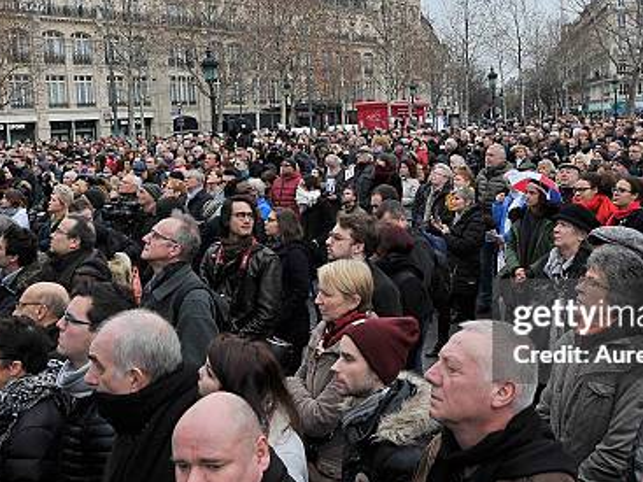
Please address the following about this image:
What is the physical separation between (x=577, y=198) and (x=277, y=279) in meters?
2.91

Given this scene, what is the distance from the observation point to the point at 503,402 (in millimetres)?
2596

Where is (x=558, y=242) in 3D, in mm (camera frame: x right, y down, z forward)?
(1489, 12, 5312)

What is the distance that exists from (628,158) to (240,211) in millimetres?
10487

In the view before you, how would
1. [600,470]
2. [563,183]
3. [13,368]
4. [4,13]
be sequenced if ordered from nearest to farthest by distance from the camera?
[600,470], [13,368], [563,183], [4,13]

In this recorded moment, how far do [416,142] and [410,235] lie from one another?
13785mm

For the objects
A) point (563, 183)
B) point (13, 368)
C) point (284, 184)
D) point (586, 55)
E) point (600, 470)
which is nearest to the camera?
point (600, 470)

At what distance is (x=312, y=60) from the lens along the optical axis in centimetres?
4751

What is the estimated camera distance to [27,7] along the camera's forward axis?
55935 millimetres

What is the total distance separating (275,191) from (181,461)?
9.21 metres

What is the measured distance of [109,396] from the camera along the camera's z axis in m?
3.29

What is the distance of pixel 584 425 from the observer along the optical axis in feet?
10.6

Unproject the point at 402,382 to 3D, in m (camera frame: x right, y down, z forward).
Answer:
(0.32, 0.56, 3.40)

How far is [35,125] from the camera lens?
60213 mm

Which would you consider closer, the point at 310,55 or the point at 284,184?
the point at 284,184

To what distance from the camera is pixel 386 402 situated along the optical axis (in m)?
3.32

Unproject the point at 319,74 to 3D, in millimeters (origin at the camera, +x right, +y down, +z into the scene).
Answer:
(-90, -9685, 49875)

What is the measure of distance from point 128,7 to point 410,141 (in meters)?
17.3

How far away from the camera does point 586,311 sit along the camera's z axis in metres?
3.46

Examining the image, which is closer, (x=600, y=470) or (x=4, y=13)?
(x=600, y=470)

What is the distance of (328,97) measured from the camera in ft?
179

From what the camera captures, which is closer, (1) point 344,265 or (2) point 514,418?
(2) point 514,418

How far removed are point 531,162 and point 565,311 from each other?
9681 mm
